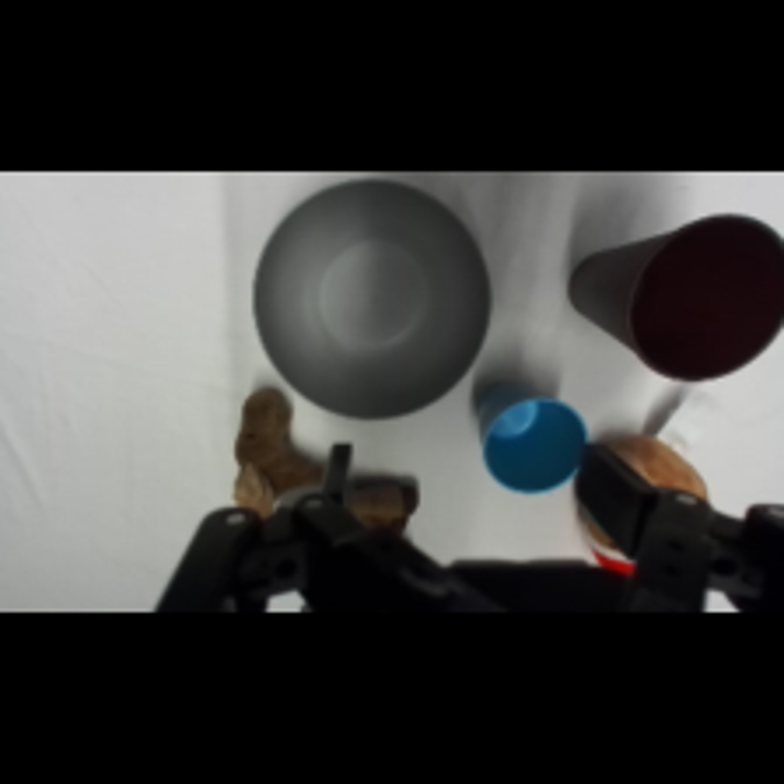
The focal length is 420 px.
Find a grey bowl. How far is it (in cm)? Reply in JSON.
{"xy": [372, 299], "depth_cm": 36.4}
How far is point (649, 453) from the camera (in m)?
0.354
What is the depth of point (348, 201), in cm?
31.1
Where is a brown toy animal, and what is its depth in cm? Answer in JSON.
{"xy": [281, 460], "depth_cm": 37.6}
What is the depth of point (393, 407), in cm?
34.4
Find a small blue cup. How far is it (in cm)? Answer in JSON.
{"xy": [533, 442], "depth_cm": 37.9}
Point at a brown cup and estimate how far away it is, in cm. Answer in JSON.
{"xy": [691, 299], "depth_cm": 30.2}
